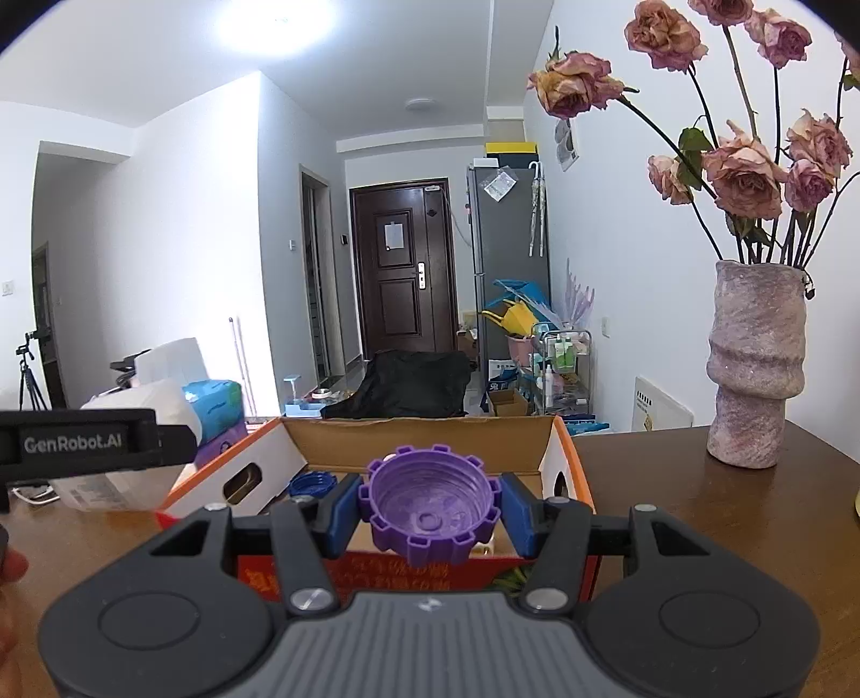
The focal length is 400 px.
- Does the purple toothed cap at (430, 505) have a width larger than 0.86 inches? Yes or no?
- yes
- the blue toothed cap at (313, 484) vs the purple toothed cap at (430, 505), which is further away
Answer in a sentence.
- The blue toothed cap lies farther out.
